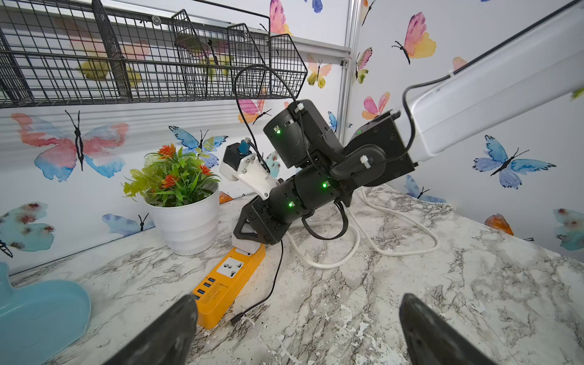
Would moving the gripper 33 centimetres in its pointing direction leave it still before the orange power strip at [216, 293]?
nope
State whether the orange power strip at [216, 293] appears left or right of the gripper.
left
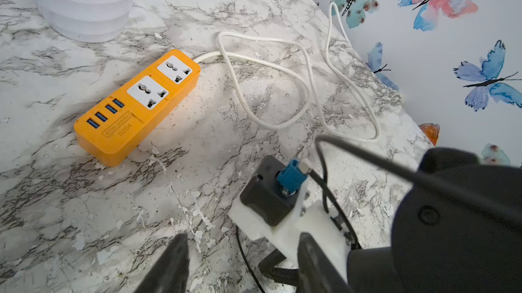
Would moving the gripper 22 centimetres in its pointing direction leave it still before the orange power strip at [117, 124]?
nope
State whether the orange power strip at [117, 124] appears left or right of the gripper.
left
